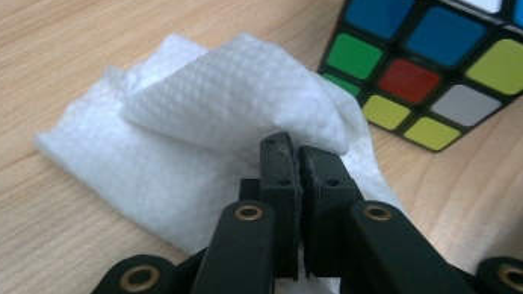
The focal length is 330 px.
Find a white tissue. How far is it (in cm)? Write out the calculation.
Position in the image: (157, 137)
Endpoints: (67, 170), (356, 104)
Size in pixels = sqrt((356 - 67)^2 + (170 - 104)^2) = 296 px
Real size: about 9.4 cm
Depth = focal length * real size / size in pixels = 330 * 9.4 / 296 = 10.5 cm
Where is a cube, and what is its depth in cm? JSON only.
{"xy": [452, 37], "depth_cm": 8.4}
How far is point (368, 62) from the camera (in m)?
0.096
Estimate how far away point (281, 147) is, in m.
0.084
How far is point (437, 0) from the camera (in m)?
0.079
